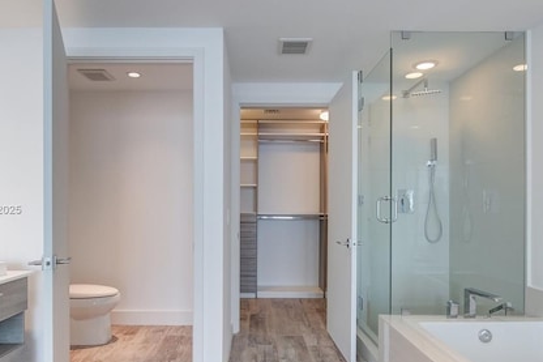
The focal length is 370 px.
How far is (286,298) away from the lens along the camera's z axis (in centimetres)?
470

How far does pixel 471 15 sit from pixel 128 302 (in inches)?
143

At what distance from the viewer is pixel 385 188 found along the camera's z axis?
9.27 feet

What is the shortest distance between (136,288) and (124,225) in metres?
0.63

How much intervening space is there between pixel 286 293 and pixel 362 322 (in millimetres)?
2123

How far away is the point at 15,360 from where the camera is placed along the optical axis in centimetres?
209

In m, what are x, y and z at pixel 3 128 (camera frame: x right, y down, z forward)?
(-1.74, -0.33, 2.46)

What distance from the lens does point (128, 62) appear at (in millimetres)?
2486

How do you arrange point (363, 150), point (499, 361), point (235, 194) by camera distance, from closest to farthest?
point (499, 361) < point (363, 150) < point (235, 194)

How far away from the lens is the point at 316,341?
3.16 metres

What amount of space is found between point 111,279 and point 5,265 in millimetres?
1493

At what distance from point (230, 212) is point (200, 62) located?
1326 mm

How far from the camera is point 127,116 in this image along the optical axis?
3721 mm

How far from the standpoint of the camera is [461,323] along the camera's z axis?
2.09 metres

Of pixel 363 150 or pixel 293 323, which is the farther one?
pixel 293 323

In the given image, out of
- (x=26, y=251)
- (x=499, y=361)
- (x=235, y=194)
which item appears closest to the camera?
(x=499, y=361)

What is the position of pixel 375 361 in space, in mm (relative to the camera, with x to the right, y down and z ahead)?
(689, 1198, 2395)

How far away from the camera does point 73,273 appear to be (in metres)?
3.64

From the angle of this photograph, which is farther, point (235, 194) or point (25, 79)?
point (235, 194)

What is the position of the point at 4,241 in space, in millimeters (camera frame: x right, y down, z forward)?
(-1733, 396, 2410)

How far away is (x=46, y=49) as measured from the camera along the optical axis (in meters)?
1.75

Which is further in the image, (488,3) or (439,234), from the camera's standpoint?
(439,234)

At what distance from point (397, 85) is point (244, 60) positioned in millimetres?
1170
